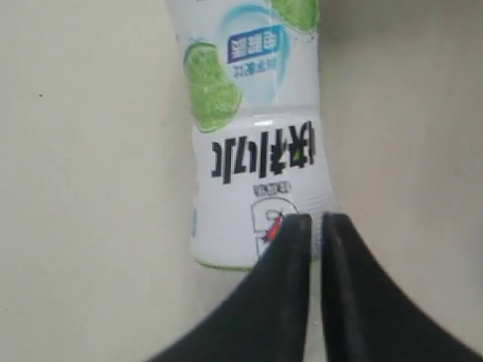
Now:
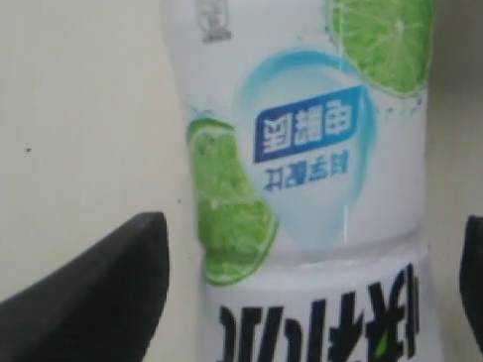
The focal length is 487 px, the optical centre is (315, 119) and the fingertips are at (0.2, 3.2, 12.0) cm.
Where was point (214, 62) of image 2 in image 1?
[203, 11]
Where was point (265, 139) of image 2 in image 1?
[233, 50]
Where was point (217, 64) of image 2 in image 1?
[205, 12]
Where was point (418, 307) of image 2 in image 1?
[314, 142]
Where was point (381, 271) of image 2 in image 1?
[295, 120]
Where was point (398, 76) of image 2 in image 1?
[299, 21]
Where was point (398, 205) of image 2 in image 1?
[302, 89]
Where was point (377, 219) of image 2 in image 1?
[292, 94]
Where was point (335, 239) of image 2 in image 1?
[272, 102]
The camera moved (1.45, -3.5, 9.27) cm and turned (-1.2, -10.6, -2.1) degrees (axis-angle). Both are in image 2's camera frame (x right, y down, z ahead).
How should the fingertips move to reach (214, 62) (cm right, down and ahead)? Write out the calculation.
In image 1: (203, 11)
Lens distortion: small
Without the rotation = (203, 11) rotated by (1.2, 10.6, 2.1) degrees = (299, 1)
Parallax in x = 299 − 214 = 85 px
Pixels from centre = 299 − 315 = -16 px
Depth = (focal length × move right − pixels from centre × move ahead) ÷ parallax = (487 × 1.45 − (-16) × 9.27) ÷ 85 = (706.15 − (-148.32)) ÷ 85 = 854.47 ÷ 85 = 10.1 cm
Right of the camera = (x − centre x) × depth ÷ focal length = (214 − 315) × 10.1 ÷ 487 = -2.1 cm
Down from the camera = (y − centre y) × depth ÷ focal length = (62 − 119) × 10.1 ÷ 487 = -1.2 cm
From the fingertips = (right, down, depth) − fingertips = (-2.1, -1.2, 10.1) − (0.2, 3.2, 12.0) = (-2.3, -4.4, -1.9) cm
Is that point where the fingertips would close? no
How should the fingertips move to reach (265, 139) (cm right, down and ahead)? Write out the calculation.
In image 1: (233, 50)
Lens distortion: small
Without the rotation = (233, 50) rotated by (1.2, 10.6, 2.1) degrees = (326, 39)
Parallax in y = 39 − 139 = -100 px
Pixels from centre = 39 − 119 = -80 px
Depth = (focal length × move down − pixels from centre × move ahead) ÷ parallax = (487 × (-3.5) − (-80) × 9.27) ÷ (-100) = (-1704.5 − (-741.6)) ÷ (-100) = -962.9 ÷ (-100) = 9.6 cm
Right of the camera = (x − centre x) × depth ÷ focal length = (265 − 315) × 9.6 ÷ 487 = -1.0 cm
Down from the camera = (y − centre y) × depth ÷ focal length = (139 − 119) × 9.6 ÷ 487 = 0.4 cm
From the fingertips = (right, down, depth) − fingertips = (-1.0, 0.4, 9.6) − (0.2, 3.2, 12.0) = (-1.2, -2.8, -2.4) cm
Is that point where the fingertips would close? no
